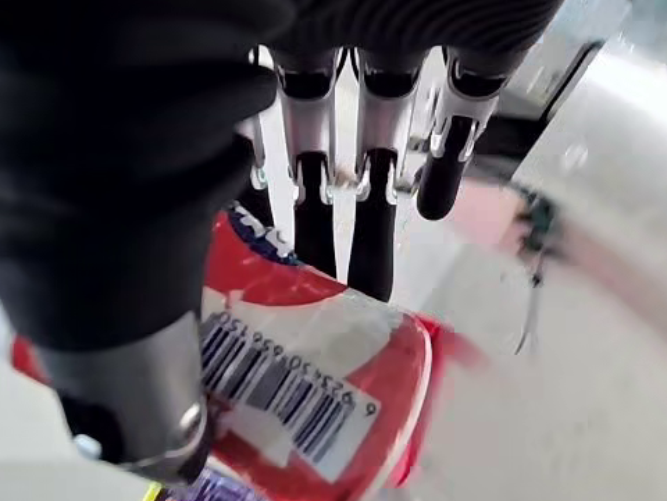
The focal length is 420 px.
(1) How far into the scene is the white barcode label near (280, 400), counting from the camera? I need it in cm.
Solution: 9.1 centimeters
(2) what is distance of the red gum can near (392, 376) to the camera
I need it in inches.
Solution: 3.6 inches
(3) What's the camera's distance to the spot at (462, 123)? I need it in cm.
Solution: 14.5 centimeters
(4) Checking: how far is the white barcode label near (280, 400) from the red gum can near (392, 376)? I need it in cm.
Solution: 2.5 centimeters
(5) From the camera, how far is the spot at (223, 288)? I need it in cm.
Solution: 10.0 centimeters
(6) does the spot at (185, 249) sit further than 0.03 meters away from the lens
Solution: yes
